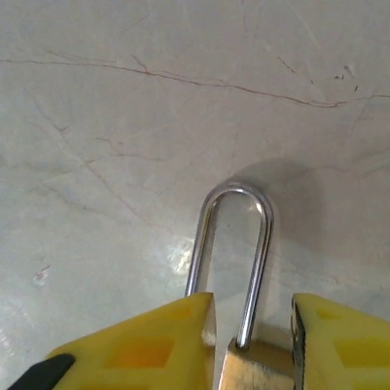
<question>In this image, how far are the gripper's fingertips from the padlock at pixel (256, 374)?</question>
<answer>Approx. 4.1 centimeters</answer>
